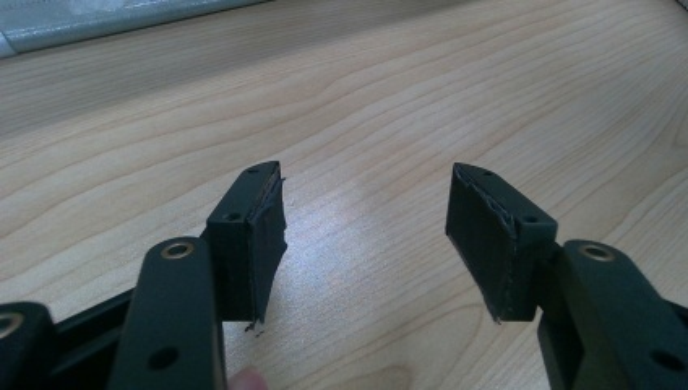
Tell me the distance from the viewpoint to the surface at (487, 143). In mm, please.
184 millimeters or so.
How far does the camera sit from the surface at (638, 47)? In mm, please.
Roughly 266 millimeters.
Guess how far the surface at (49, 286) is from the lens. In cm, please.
11.5 centimeters, roughly.
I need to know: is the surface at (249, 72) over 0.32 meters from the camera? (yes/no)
no
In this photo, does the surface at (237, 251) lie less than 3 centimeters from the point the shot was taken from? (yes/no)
no
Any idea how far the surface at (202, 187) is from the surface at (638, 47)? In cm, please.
32.6 centimeters
